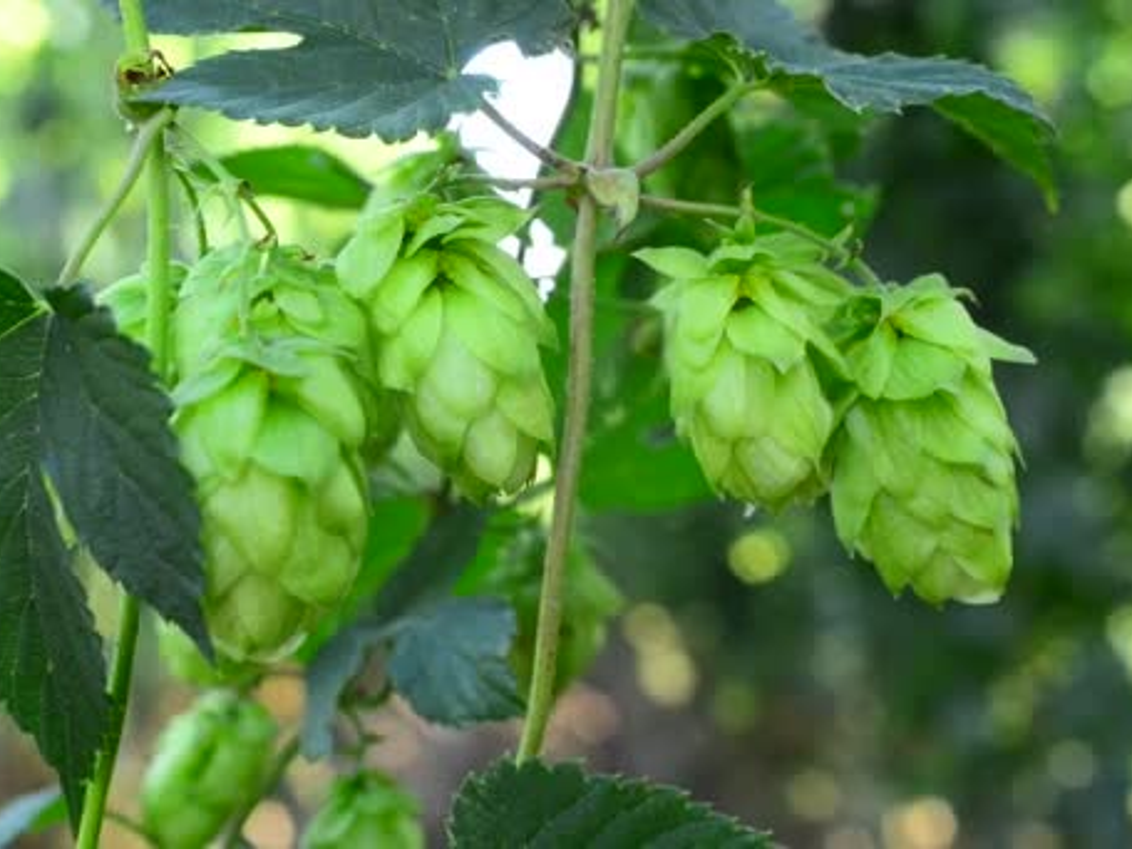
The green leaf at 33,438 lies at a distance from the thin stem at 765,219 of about 117 mm.
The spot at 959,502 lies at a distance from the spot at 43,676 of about 141 mm.
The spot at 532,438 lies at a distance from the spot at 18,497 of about 79 mm.
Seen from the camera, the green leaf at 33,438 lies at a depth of 417 mm.
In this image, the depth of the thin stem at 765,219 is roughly 421 mm.
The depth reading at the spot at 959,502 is 415 mm.
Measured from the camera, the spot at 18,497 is 416 mm away.
